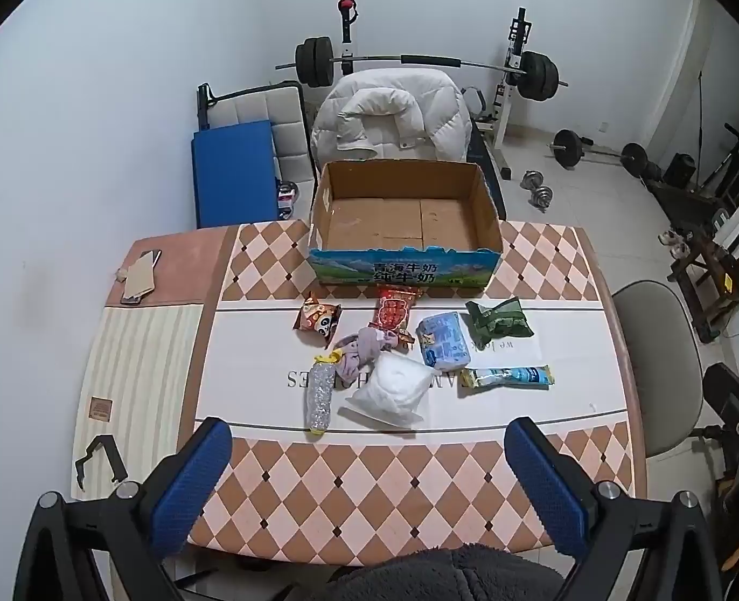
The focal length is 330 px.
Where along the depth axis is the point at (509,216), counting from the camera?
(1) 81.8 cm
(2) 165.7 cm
(2) 165.7 cm
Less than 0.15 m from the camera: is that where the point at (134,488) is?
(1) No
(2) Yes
(2) Yes
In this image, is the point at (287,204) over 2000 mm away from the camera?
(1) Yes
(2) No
(2) No
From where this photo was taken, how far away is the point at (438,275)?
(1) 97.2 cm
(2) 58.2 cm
(2) 58.2 cm
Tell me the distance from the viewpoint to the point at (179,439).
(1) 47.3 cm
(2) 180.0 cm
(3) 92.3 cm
(1) 47.3 cm
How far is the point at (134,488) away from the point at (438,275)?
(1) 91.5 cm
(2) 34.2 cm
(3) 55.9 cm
(3) 55.9 cm
